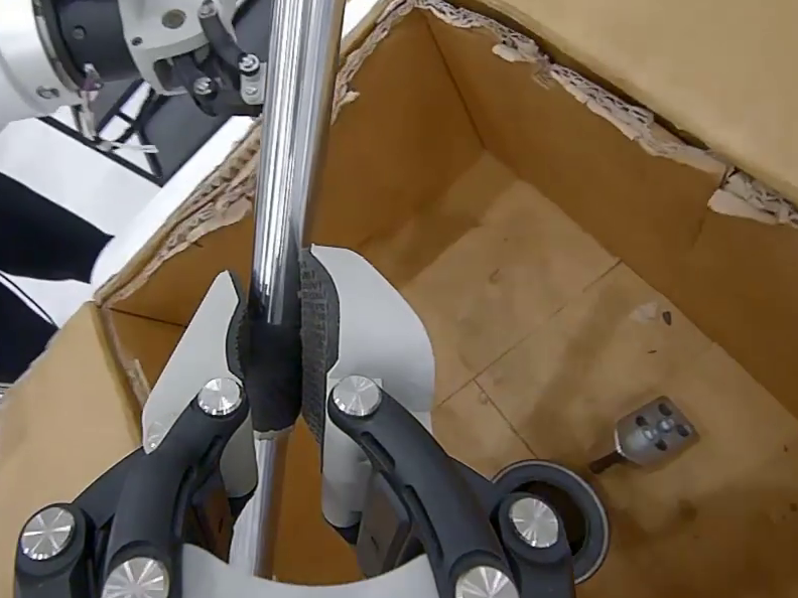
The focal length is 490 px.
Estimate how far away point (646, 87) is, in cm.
14.4
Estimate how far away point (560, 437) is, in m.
0.271
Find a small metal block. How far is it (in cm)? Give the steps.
Position in the image: (656, 434)
Opposite edges: (591, 469), (686, 415)
Apparent size = √((686 − 591)² + (469 − 415)²) = 109 px
Actual size ≈ 5.5 cm
Distance from the camera = focal length × actual size ÷ apparent size = 490 × 5.5 ÷ 109 = 24.7 cm
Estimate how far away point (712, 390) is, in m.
0.241
